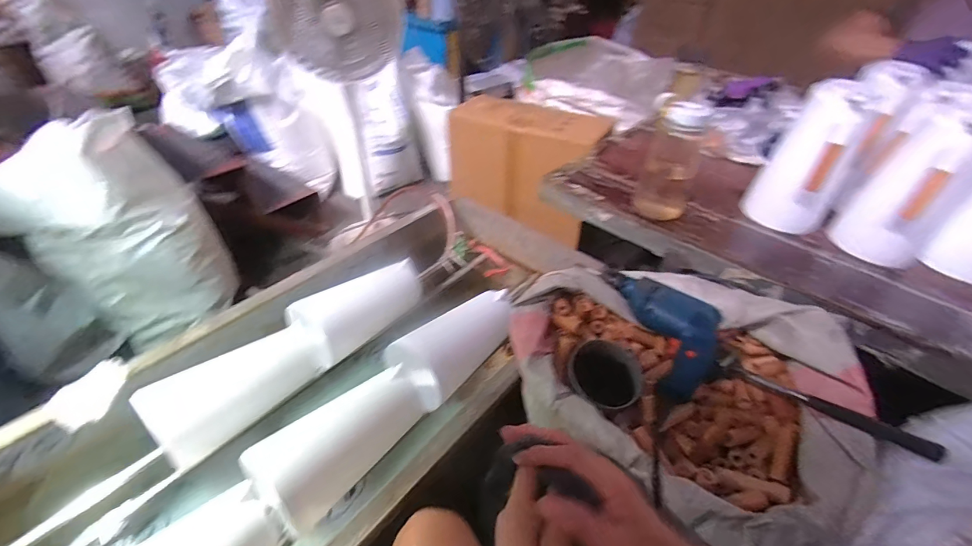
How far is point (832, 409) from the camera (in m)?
0.577
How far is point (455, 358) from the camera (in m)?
0.688
